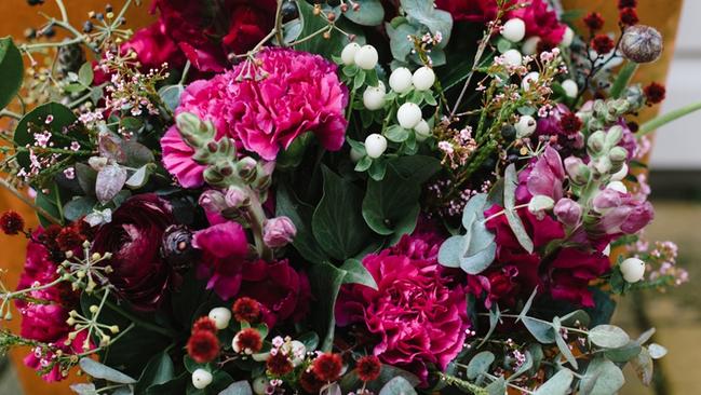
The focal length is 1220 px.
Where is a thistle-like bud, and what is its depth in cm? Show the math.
Location: (642, 43)
Endpoints: (621, 40), (662, 48)
Size in pixels = √((662 - 621)² + (48 - 40)²) = 42 px
True size ≈ 2.3 cm
Distance = focal length · true size / size in pixels = 1220 · 2.3 / 42 = 66.8 cm
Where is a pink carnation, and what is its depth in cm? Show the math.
Location: (408, 308)
Endpoints: (375, 255), (446, 366)
Size in pixels = √((446 - 375)² + (366 - 255)²) = 132 px
True size ≈ 6.9 cm
Distance = focal length · true size / size in pixels = 1220 · 6.9 / 132 = 63.8 cm
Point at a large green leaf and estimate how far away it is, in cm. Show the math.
Location: (339, 218)
Endpoints: (327, 167), (345, 259)
Size in pixels = √((345 - 327)² + (259 - 167)²) = 94 px
True size ≈ 5.0 cm
Distance = focal length · true size / size in pixels = 1220 · 5.0 / 94 = 64.9 cm
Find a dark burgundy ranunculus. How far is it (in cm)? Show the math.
Location: (137, 249)
Endpoints: (136, 195), (139, 309)
Size in pixels = √((139 - 136)² + (309 - 195)²) = 114 px
True size ≈ 5.8 cm
Distance = focal length · true size / size in pixels = 1220 · 5.8 / 114 = 62.1 cm
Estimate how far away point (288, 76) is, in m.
0.636
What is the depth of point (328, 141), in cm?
64.1
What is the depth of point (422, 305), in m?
0.634
